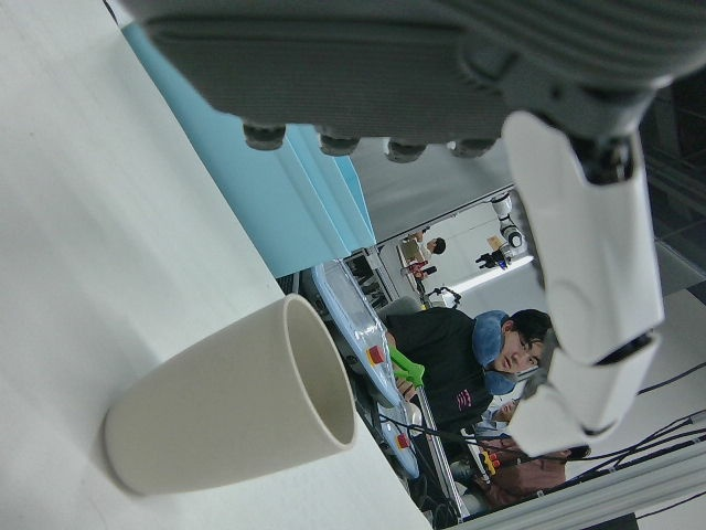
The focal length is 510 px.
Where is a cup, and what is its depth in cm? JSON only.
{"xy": [254, 402], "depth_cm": 21.2}
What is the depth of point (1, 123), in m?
0.26
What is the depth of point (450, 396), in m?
1.86
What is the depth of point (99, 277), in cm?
28.9
